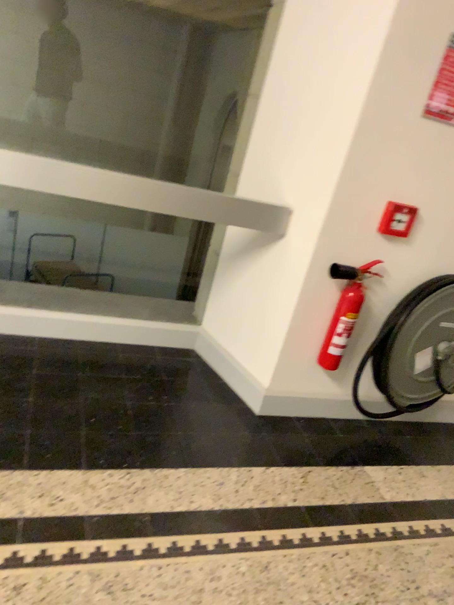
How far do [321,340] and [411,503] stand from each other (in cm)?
77

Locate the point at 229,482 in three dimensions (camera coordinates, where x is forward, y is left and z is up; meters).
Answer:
(1.93, -0.01, -0.70)

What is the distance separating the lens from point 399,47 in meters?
1.83

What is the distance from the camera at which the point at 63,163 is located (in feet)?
6.14

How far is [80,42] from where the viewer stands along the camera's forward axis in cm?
206

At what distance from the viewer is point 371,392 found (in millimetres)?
2582

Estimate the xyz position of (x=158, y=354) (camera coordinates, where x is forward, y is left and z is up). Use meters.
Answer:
(2.65, 0.37, -0.28)

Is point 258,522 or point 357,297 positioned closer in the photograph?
point 258,522

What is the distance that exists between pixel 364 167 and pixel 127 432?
4.70ft

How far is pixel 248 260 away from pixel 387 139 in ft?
2.74

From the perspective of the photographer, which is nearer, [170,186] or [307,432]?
[170,186]

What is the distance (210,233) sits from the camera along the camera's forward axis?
2.65m

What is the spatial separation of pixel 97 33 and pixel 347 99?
106 centimetres

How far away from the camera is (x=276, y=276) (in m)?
2.30

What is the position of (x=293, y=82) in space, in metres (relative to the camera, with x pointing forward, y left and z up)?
(2.17, -0.28, 0.94)

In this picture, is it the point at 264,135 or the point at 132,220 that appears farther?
the point at 132,220

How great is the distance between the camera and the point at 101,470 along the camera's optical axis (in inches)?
71.6

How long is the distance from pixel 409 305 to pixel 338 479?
0.80m

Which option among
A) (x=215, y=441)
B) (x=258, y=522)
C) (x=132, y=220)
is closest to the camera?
(x=258, y=522)

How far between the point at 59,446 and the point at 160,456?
38 centimetres

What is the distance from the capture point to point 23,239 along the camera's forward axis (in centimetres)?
237

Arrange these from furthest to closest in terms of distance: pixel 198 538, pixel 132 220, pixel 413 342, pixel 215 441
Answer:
pixel 132 220, pixel 413 342, pixel 215 441, pixel 198 538

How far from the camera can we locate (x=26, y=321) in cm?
248
